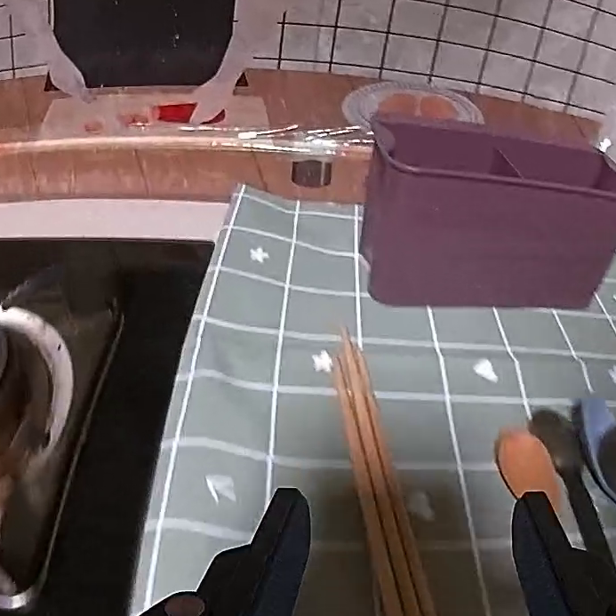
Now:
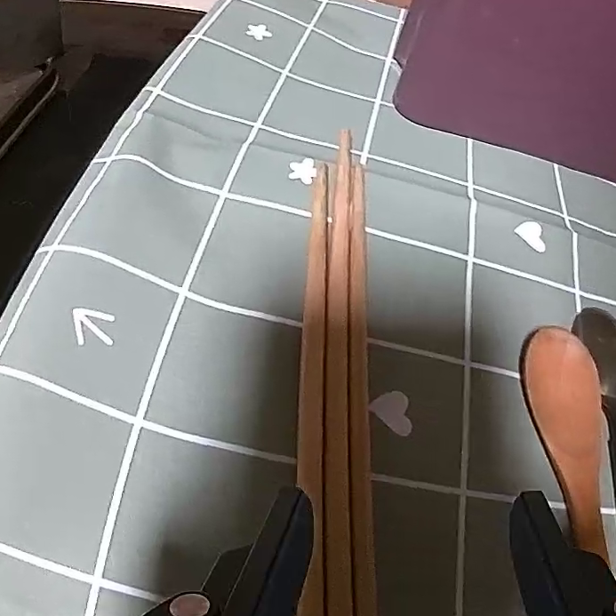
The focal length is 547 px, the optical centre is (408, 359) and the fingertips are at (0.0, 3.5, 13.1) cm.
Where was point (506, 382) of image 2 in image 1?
[488, 473]
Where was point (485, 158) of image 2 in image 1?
[443, 320]
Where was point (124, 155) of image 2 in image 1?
[199, 372]
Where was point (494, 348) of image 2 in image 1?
[476, 453]
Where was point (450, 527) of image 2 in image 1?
[471, 569]
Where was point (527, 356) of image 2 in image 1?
[499, 453]
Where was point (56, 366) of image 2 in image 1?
[206, 519]
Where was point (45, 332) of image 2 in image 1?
[191, 499]
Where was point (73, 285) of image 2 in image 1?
[198, 466]
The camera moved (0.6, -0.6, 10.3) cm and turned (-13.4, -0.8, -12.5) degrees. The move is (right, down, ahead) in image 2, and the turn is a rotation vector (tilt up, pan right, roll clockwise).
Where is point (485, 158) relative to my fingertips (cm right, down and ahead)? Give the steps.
In image 1: (443, 320)
Lens distortion: too large to triangulate
Depth: about 25.8 cm
Right of the camera: about 3.9 cm
Down from the camera: about -10.0 cm
From the fingertips = (right, down, depth) - fingertips = (3.9, -10.0, 25.8) - (0.0, 3.5, 13.1) = (3.9, -13.5, 12.7) cm
Between the fingers? no
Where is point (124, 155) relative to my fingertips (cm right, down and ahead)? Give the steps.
In image 1: (199, 372)
Lens distortion: too large to triangulate
Depth: about 17.9 cm
Right of the camera: about -10.9 cm
Down from the camera: about -7.9 cm
From the fingertips = (right, down, depth) - fingertips = (-10.9, -7.9, 17.9) - (0.0, 3.5, 13.1) = (-10.9, -11.4, 4.8) cm
Between the fingers? no
